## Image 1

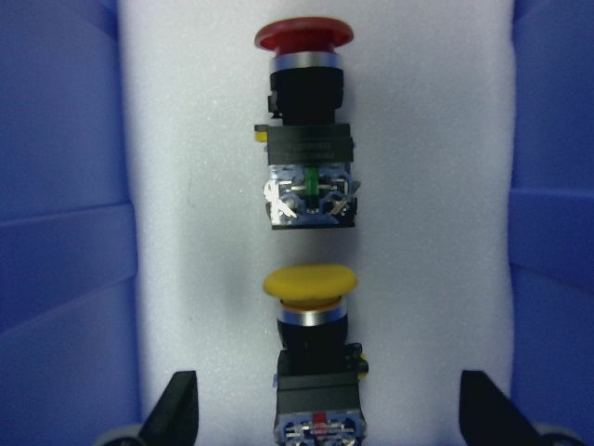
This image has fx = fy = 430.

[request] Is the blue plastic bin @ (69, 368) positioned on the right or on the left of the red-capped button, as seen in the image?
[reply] left
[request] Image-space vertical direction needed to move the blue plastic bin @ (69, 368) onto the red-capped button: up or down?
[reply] up
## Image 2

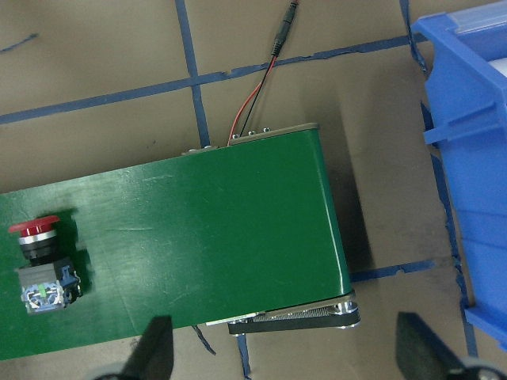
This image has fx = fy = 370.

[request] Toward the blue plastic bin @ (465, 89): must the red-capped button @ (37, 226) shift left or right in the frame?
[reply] right
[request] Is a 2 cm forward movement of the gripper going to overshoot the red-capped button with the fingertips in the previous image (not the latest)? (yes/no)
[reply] yes
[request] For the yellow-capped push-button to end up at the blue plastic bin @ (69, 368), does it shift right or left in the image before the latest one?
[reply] left
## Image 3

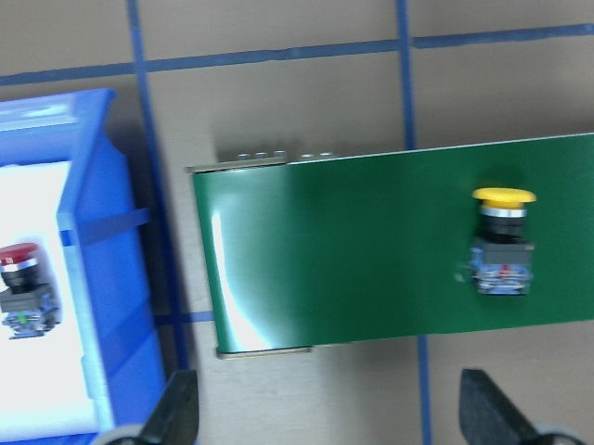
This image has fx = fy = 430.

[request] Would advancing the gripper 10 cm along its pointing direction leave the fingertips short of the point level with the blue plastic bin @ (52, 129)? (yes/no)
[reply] yes
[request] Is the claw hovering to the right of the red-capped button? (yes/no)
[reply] yes
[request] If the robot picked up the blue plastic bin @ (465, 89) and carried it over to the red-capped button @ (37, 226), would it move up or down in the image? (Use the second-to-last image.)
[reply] down
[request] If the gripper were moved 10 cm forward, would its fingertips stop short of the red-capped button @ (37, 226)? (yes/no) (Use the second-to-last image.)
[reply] yes
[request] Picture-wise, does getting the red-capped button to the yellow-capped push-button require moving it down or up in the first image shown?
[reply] down
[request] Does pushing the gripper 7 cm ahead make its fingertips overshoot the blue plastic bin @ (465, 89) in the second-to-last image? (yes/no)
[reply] no
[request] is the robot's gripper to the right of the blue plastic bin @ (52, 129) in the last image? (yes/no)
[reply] yes
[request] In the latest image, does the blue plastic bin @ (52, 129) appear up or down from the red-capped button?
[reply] up
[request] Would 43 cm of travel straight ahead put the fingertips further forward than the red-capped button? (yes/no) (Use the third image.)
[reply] yes
